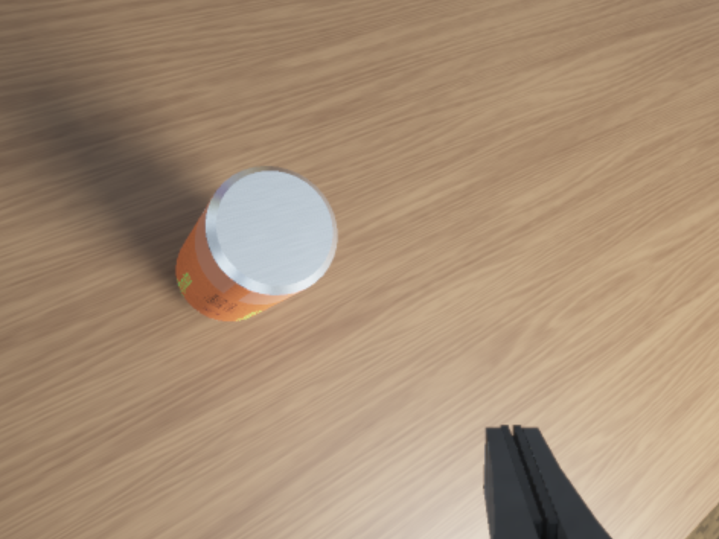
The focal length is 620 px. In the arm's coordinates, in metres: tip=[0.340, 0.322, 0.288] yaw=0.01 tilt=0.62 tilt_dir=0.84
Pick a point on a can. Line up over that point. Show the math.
Can: pixel (256, 244)
Where the gripper would land if lowered vertically: (233, 419)
Offset right in the picture ~ -0.017 m (as if seen from straight overhead; perspective puts the point's pixel right of the landing spot)
Offset up in the picture ~ 0.084 m
Picture right, in the arm's axes = (cos(yaw), sin(yaw)) = (cos(0.01), sin(0.01)) = (1.000, 0.010)
Picture up, in the arm's axes = (-sin(yaw), cos(yaw)) = (-0.010, 1.000)
Move = offset right * picture right + offset up * picture up = -0.017 * (1.000, 0.010) + 0.084 * (-0.010, 1.000) = (-0.018, 0.084) m
New position = tip + move = (0.340, 0.322) + (-0.018, 0.084) = (0.322, 0.406) m
Distance to move = sqrt((-0.018)**2 + 0.084**2) = 0.086 m
Already lined up (within 0.02 m)? 0.086 >= 0.02, so no
